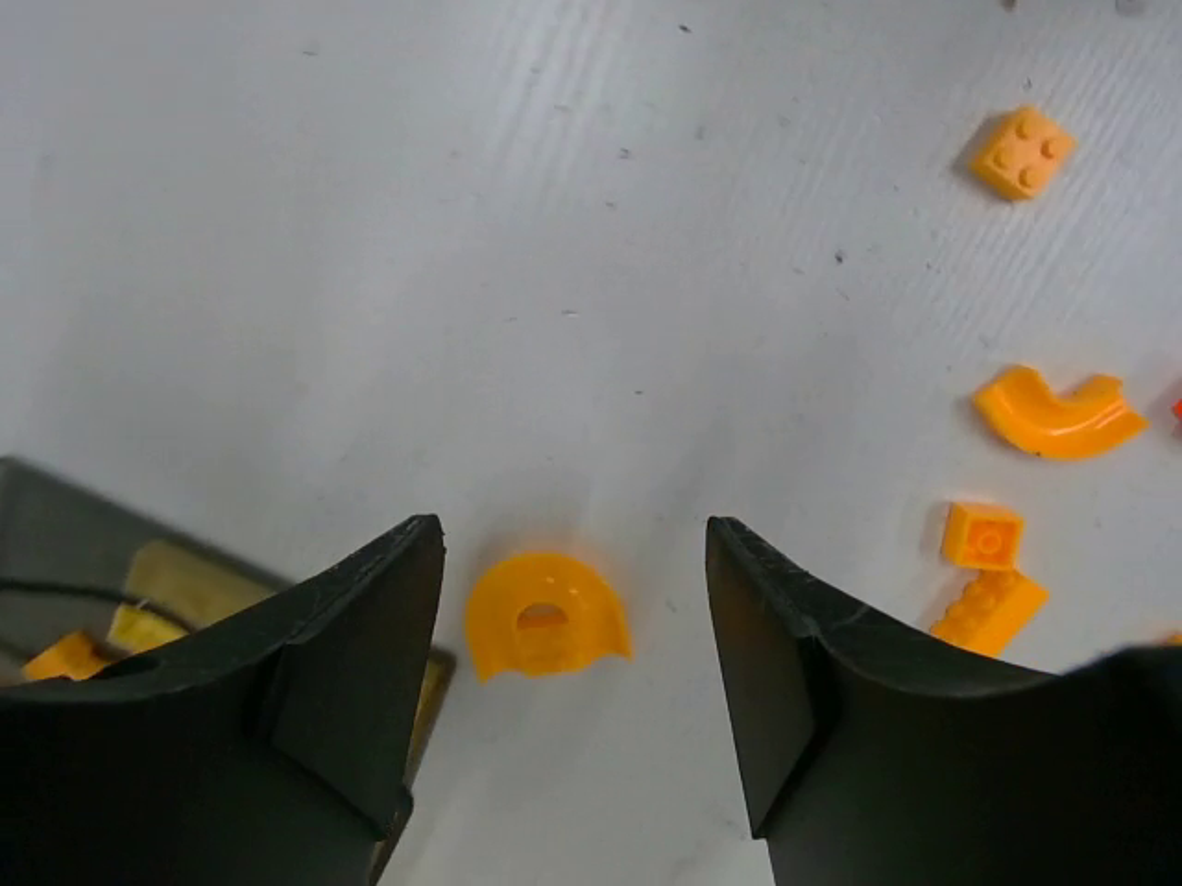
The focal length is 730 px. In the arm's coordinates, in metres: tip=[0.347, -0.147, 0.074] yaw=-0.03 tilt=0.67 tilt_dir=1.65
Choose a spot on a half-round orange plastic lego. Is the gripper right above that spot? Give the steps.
Half-round orange plastic lego: pixel (542, 615)
Spot straight below the gripper: (593, 462)
Offset right in the picture ≈ -0.017 m
Offset up in the picture ≈ -0.048 m
Picture right, in the arm's axes = (cos(yaw), sin(yaw)) = (cos(-0.03), sin(-0.03)) = (1.000, -0.030)
Picture up, in the arm's axes = (-sin(yaw), cos(yaw)) = (0.030, 1.000)
Move = offset right × picture right + offset up × picture up = -0.017 × (1.000, -0.030) + (-0.048) × (0.030, 1.000) = (-0.018, -0.047) m
Goal = tip + move = (0.347, -0.147) + (-0.018, -0.047) = (0.329, -0.194) m
Length of the move = √((-0.018)² + (-0.047)²) = 0.050 m
Lined up (within 0.02 m)? 0.050 ≥ 0.02, so no
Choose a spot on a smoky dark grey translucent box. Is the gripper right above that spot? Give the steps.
Smoky dark grey translucent box: pixel (84, 545)
Spot straight below the gripper: (593, 462)
Offset right in the picture ≈ -0.159 m
Offset up in the picture ≈ -0.028 m
Picture right, in the arm's axes = (cos(yaw), sin(yaw)) = (cos(-0.03), sin(-0.03)) = (1.000, -0.030)
Picture up, in the arm's axes = (-sin(yaw), cos(yaw)) = (0.030, 1.000)
Move = offset right × picture right + offset up × picture up = -0.159 × (1.000, -0.030) + (-0.028) × (0.030, 1.000) = (-0.160, -0.023) m
Goal = tip + move = (0.347, -0.147) + (-0.160, -0.023) = (0.187, -0.170) m
Length of the move = √((-0.160)² + (-0.023)²) = 0.162 m
Lined up (within 0.02 m)? 0.162 ≥ 0.02, so no
